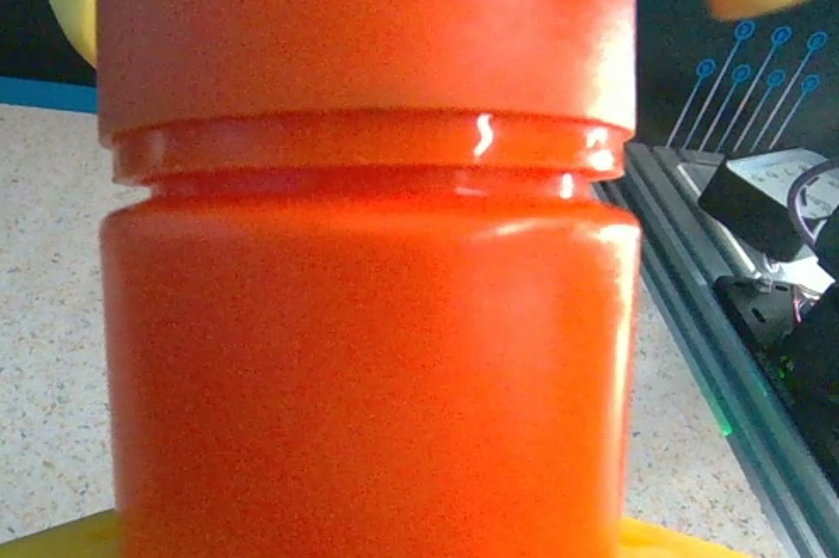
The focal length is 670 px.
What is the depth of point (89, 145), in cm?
53.5
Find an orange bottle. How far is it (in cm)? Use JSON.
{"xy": [365, 91], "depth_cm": 4.9}
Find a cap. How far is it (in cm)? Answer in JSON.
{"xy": [251, 2], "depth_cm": 4.9}
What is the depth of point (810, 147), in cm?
68.3
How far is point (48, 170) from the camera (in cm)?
50.2
